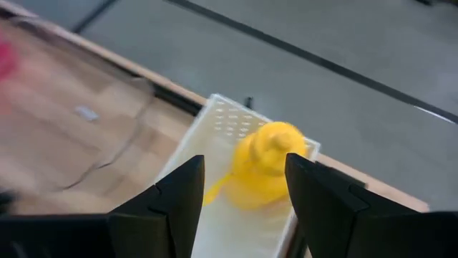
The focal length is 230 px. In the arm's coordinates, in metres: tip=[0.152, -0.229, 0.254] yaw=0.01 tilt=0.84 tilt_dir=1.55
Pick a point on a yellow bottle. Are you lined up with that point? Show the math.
Yellow bottle: at (253, 182)
Where the gripper would land if lowered straight down: (229, 221)
Offset right in the image ≈ 0.020 m
Offset up in the image ≈ 0.026 m
Image right, in the arm's axes = (cos(yaw), sin(yaw)) = (cos(0.01), sin(0.01)) = (1.000, 0.010)
Image up, in the arm's axes = (-sin(yaw), cos(yaw)) = (-0.010, 1.000)
Move = offset right * image right + offset up * image up = 0.020 * (1.000, 0.010) + 0.026 * (-0.010, 1.000) = (0.020, 0.026) m
Target = tip + move = (0.152, -0.229) + (0.020, 0.026) = (0.172, -0.203) m
Length of the move = sqrt(0.020^2 + 0.026^2) = 0.033 m
Lined up (within 0.02 m)? 0.033 >= 0.02, so no
